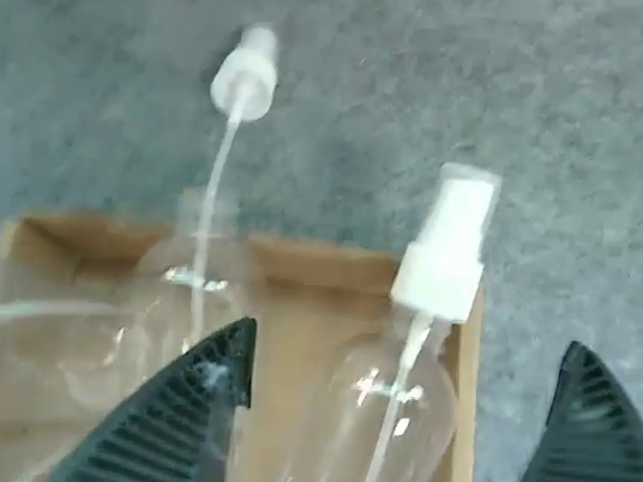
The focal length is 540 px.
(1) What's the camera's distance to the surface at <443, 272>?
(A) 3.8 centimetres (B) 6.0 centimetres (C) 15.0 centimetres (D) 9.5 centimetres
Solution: C
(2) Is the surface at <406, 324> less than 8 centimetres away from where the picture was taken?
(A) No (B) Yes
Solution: A
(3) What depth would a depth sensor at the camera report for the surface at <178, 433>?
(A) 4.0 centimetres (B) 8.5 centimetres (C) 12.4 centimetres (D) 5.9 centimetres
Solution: B
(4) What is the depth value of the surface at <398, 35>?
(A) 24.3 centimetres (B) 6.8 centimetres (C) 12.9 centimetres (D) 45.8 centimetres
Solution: A
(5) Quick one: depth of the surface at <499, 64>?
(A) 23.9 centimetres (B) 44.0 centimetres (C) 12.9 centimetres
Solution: A
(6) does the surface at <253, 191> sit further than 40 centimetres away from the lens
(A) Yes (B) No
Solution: B
